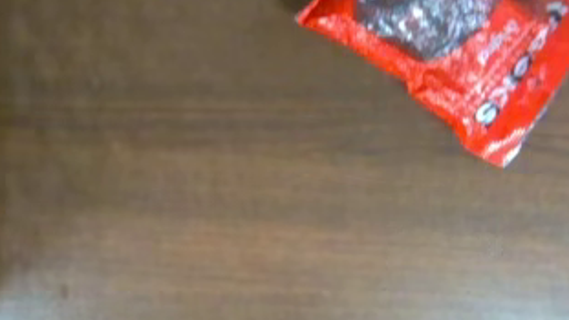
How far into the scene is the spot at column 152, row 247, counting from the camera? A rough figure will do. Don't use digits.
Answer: Sixteen inches
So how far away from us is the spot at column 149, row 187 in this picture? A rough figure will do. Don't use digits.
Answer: Sixteen inches
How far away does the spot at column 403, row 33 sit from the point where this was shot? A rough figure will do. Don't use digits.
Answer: Fifteen inches
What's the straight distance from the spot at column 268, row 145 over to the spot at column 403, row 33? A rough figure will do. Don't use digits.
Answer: Five inches
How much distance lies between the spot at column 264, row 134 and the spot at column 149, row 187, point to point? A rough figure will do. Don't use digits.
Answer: Three inches
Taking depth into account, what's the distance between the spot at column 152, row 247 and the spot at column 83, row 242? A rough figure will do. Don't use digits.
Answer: Two inches
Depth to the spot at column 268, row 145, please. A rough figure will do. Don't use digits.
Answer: Sixteen inches
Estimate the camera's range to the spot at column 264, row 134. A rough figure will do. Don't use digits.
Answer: Sixteen inches
